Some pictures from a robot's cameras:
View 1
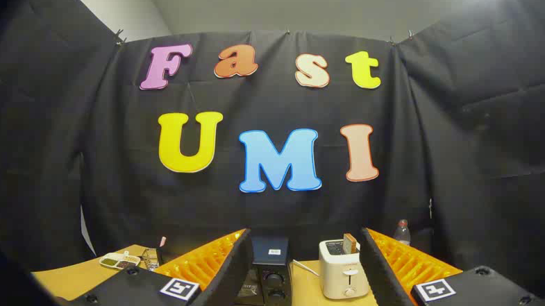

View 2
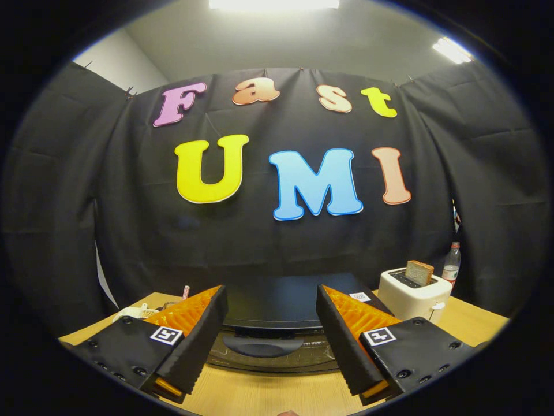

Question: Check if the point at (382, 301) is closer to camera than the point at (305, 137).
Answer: yes

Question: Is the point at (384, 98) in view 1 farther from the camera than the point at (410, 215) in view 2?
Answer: yes

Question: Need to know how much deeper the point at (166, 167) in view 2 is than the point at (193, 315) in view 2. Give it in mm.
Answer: about 619 mm

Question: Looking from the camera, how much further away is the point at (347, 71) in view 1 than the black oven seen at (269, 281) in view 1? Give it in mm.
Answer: about 699 mm

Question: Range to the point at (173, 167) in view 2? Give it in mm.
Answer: about 705 mm

